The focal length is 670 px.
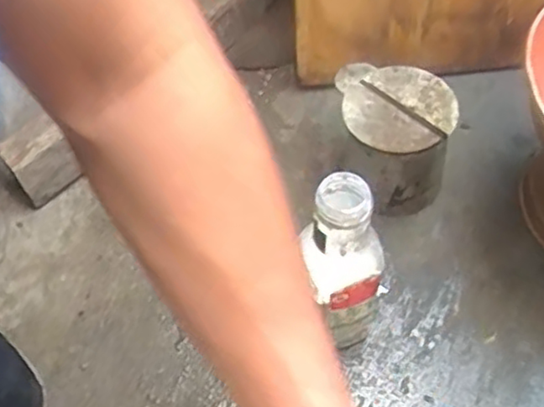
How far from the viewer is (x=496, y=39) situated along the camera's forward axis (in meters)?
0.764

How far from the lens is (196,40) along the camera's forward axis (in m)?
0.277

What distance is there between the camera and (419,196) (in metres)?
0.675

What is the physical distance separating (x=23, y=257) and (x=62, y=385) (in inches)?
5.47

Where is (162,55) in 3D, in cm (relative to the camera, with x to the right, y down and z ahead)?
(-4.3, -5.8, 26.8)

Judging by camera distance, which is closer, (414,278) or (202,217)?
(202,217)

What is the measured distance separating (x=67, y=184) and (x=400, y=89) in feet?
1.146

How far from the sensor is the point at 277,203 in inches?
11.61

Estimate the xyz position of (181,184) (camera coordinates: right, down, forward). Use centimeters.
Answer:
(-3.8, -0.8, 28.5)

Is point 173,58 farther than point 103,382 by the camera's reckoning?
No

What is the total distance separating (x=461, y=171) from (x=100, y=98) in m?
0.522

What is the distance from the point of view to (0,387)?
19.57 inches

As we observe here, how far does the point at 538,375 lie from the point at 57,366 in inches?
16.86

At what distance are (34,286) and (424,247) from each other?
38.3cm

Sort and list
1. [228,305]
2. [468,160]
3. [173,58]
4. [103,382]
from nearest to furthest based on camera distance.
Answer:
1. [173,58]
2. [228,305]
3. [103,382]
4. [468,160]

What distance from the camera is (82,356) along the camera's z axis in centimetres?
61.0

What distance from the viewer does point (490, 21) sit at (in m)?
0.766

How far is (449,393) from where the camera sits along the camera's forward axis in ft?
1.915

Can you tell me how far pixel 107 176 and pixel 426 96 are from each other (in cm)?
41.9

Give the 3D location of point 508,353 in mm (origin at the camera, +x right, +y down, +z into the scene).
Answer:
(214, 136, 603)

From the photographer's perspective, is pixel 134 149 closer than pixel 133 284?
Yes

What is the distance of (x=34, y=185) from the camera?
656 millimetres

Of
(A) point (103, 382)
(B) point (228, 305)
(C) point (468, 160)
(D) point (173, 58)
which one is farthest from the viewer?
(C) point (468, 160)
